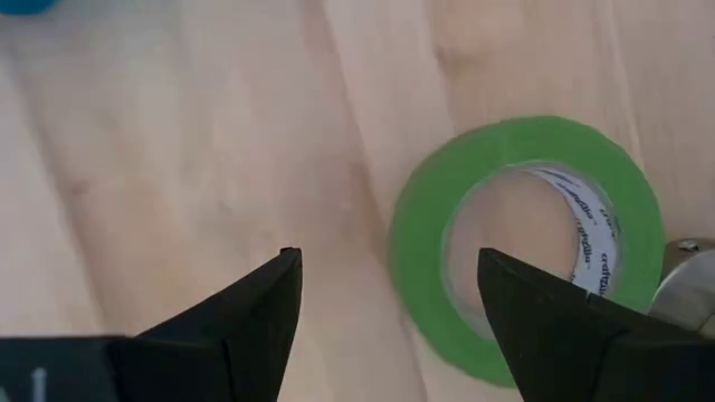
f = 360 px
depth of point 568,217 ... 18.3 cm.
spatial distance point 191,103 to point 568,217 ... 19.1 cm.
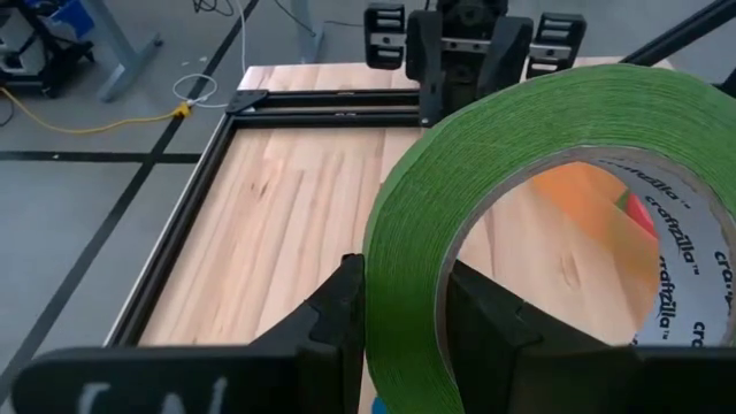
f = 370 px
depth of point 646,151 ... 9.0 cm.
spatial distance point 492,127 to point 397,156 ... 45.9 cm.
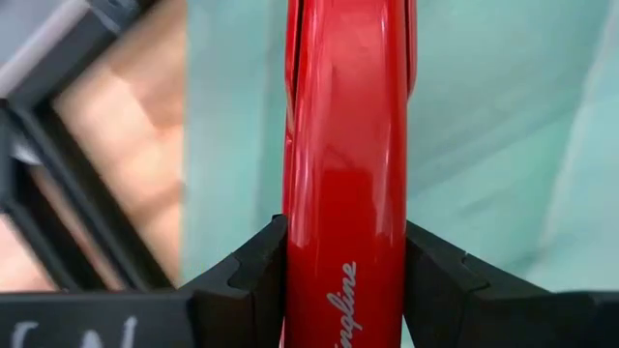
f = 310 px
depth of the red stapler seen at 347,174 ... 7.7 cm.
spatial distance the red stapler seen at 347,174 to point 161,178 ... 18.1 cm.
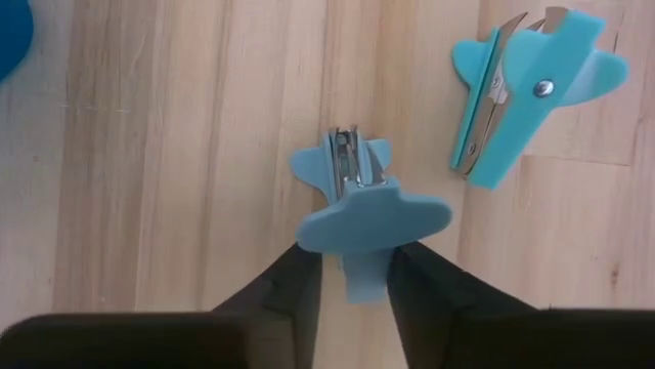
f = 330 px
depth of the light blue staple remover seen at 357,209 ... 7.5 cm.
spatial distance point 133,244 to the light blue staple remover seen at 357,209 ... 8.6 cm.
